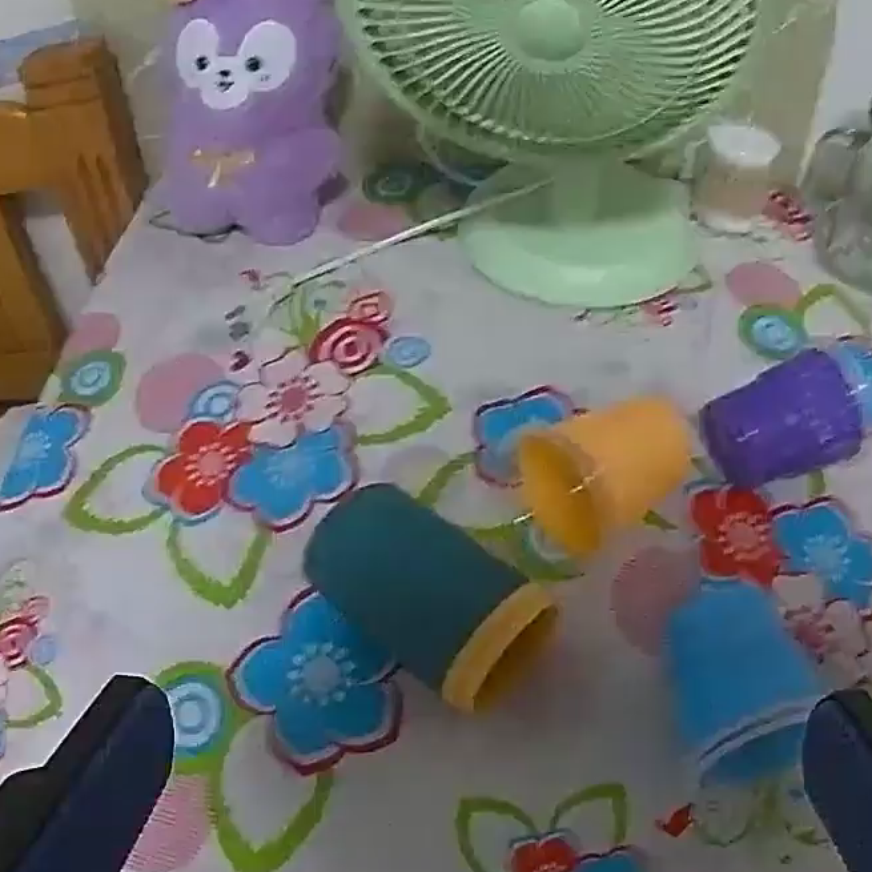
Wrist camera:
Find the true width of the orange cup. [centimeters] Answer in a sentence. The orange cup measures 5.8 cm across.
Give me the direct distance from the purple plush rabbit seen at [256, 47] to the orange cup seen at [603, 467]. [centimeters] Answer in a sentence. In the real scene, the purple plush rabbit seen at [256, 47] and the orange cup seen at [603, 467] are separated by 37.2 cm, point to point.
How far off is the orange cup from whoever took this picture? [centimeters] Answer in a sentence. In this image, the depth of the orange cup is roughly 37.1 cm.
Roughly how long would you say the orange cup is? [centimeters] Answer in a sentence. From one end to the other, the orange cup is roughly 9.3 cm.
